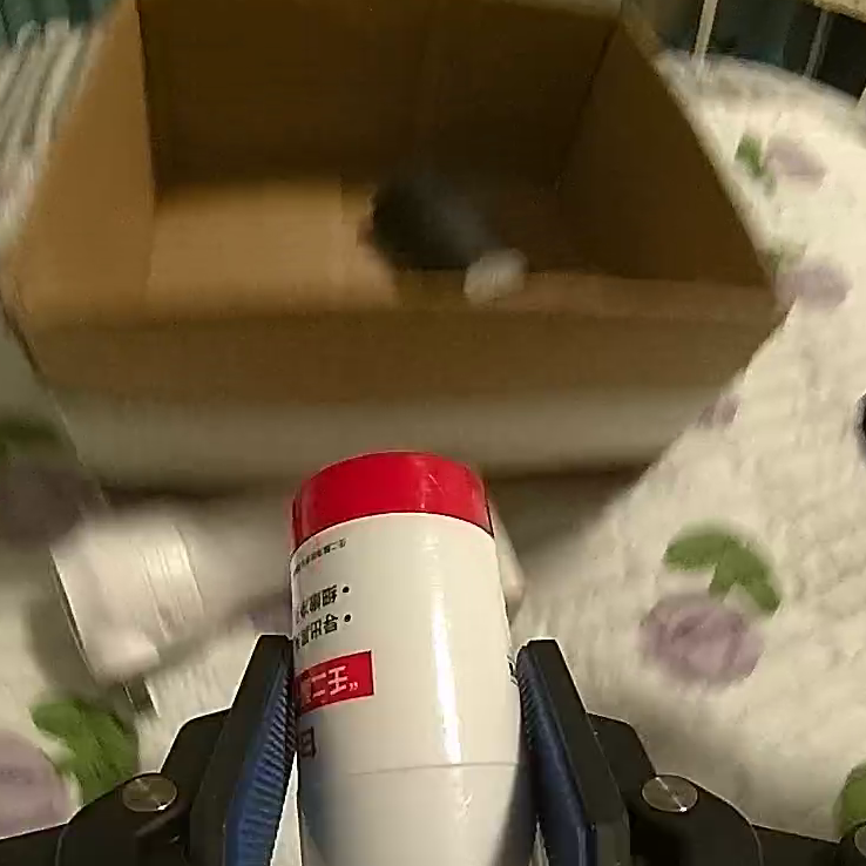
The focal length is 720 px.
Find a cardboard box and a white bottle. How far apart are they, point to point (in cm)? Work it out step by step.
Cardboard box: pixel (208, 310), depth: about 16.7 cm
White bottle: pixel (410, 750), depth: about 9.4 cm
Gap across the image: about 9.1 cm
Depth gap = 16.7 - 9.4 = 7.3 cm
Distance = sqrt(gap across the image^2 + depth gap^2) = sqrt(9.1^2 + 7.3^2) = 11.7 cm
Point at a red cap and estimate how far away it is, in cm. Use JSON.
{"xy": [384, 480], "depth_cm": 11.8}
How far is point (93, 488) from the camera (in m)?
0.241
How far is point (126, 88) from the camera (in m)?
0.238
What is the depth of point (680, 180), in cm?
24.3
